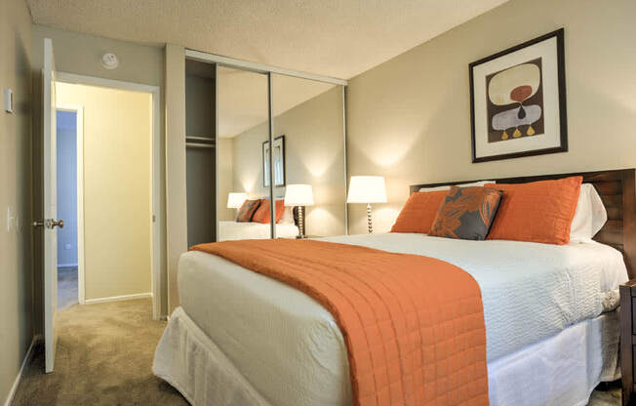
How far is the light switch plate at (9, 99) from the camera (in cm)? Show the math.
Opposite edges: (8, 88), (9, 113)
Physical size ≈ 13.1 cm
Size in pixels = √((9 - 8)² + (113 - 88)²) = 25 px
Focal length ≈ 370 px
Distance from the camera = focal length · physical size / size in pixels = 370 · 13.1 / 25 = 193.9 cm
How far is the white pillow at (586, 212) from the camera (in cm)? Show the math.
Opposite edges: (591, 183), (576, 242)
Physical size ≈ 34.9 cm
Size in pixels = √((591 - 576)² + (242 - 183)²) = 61 px
Distance from the camera = focal length · physical size / size in pixels = 370 · 34.9 / 61 = 211.7 cm
